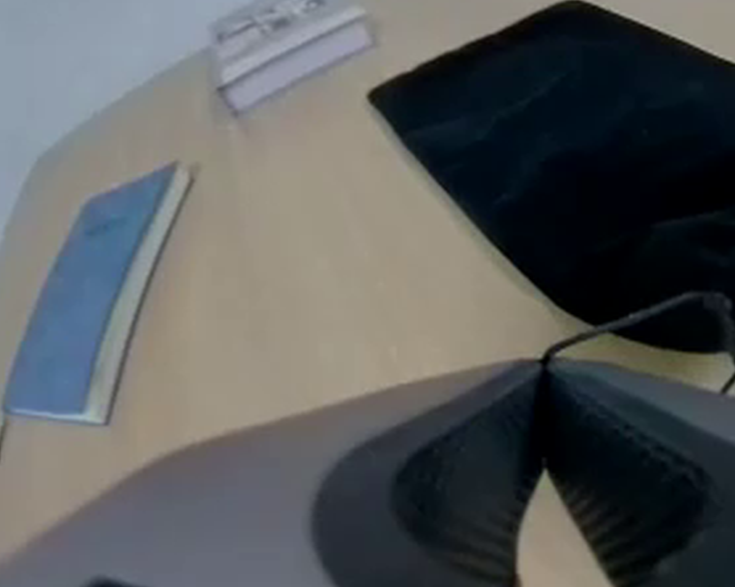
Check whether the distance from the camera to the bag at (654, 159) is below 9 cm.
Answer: no
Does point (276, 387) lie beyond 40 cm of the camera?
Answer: no
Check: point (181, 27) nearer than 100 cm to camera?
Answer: yes
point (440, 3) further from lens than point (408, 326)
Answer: yes
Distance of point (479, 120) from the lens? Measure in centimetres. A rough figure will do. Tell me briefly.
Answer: Roughly 24 cm.
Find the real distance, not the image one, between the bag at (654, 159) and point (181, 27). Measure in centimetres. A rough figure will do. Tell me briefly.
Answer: Around 64 cm.
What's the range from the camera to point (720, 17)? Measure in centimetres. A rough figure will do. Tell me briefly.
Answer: 20 cm.
